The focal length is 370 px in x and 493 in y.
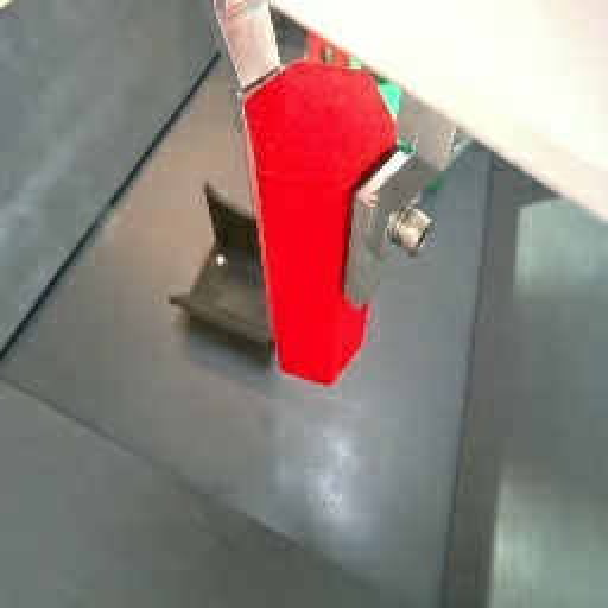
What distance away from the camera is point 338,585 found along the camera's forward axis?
300 mm

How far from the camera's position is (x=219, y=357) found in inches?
16.43

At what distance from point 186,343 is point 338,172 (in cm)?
35.2

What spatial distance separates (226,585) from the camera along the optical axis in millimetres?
274

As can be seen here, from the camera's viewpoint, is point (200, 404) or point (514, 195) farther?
point (514, 195)

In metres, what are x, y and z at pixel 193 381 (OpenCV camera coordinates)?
(-0.113, 0.064, 0.406)

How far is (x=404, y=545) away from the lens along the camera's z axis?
13.05 inches

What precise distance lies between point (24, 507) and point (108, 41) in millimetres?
504

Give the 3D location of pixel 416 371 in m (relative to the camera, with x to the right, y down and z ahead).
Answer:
(0.131, 0.056, 0.404)

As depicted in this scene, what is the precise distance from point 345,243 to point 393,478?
0.933 ft

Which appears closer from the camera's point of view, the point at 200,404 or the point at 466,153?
the point at 200,404

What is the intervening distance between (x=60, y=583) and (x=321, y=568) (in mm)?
191

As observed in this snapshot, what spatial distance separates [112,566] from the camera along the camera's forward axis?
26.3 cm

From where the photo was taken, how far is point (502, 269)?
0.426 metres

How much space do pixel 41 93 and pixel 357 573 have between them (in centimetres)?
57.5

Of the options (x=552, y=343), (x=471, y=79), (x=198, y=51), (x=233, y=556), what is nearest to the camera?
(x=471, y=79)

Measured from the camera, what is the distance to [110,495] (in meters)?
0.313

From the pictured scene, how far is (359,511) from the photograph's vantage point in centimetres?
34.4

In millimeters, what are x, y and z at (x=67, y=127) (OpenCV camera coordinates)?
(-313, -181, 502)

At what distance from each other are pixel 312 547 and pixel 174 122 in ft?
1.709

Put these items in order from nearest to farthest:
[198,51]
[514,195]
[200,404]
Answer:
[200,404], [514,195], [198,51]

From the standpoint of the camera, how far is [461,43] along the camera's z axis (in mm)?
67

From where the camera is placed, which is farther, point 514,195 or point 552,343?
point 514,195
